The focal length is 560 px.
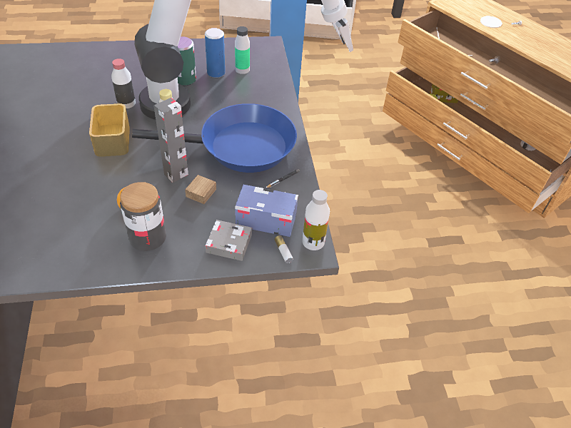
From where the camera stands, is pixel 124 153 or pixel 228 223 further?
pixel 124 153

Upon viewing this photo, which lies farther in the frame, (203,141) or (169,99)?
(203,141)

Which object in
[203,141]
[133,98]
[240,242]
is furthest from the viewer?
[133,98]

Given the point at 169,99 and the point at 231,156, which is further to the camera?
the point at 231,156

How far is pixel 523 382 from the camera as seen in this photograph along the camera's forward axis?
1.964m

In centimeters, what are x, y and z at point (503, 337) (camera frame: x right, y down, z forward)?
(80.5, 45.5, 208.1)

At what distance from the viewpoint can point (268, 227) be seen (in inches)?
49.30

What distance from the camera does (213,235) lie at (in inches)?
47.99

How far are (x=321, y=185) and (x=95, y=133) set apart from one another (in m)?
1.310

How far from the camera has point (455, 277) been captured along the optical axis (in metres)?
2.249

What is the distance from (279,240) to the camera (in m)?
1.228

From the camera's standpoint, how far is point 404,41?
239.8 cm

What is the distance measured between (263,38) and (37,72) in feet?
2.240

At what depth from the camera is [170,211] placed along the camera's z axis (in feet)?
4.237

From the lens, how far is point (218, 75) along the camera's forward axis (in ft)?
5.354

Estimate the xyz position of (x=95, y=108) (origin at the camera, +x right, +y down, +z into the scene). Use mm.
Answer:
(-481, -266, 1425)

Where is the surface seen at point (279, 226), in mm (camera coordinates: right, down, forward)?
(-13, 27, 1240)

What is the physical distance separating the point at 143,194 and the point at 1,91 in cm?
71.0

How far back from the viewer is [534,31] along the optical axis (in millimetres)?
2316

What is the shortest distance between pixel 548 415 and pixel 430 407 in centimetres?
39.9

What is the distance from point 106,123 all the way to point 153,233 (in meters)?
0.449

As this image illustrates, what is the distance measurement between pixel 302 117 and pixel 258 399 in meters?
1.501

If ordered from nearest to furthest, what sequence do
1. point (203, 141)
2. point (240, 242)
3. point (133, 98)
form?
point (240, 242)
point (203, 141)
point (133, 98)
